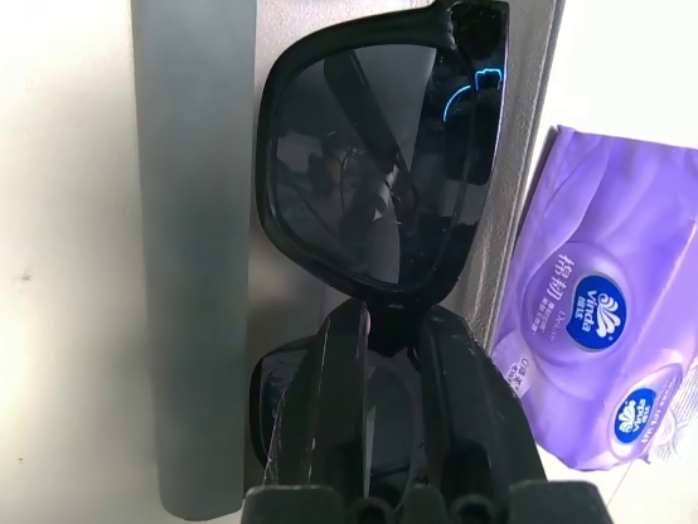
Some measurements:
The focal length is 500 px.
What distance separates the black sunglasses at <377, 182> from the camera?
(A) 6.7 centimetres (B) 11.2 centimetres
(B)
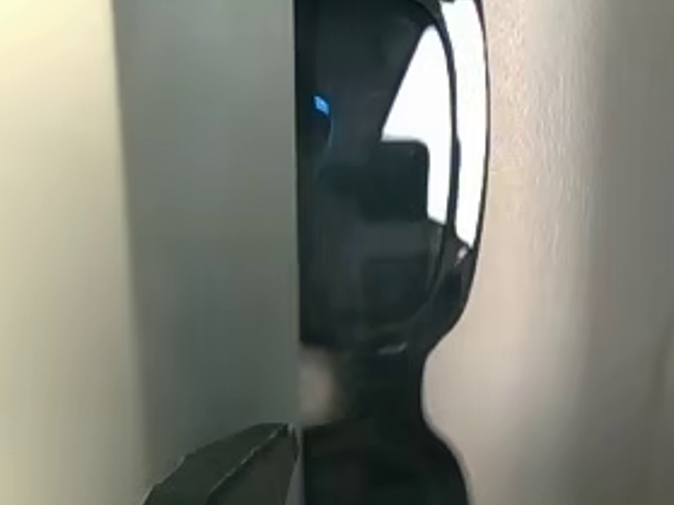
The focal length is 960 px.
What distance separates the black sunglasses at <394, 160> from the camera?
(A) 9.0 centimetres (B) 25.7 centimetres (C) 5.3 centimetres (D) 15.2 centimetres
(D)
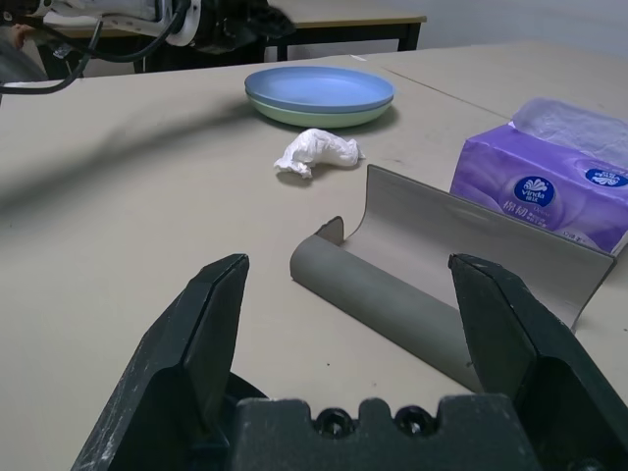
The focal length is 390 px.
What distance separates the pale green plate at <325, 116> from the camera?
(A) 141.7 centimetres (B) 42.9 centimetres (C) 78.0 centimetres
(B)
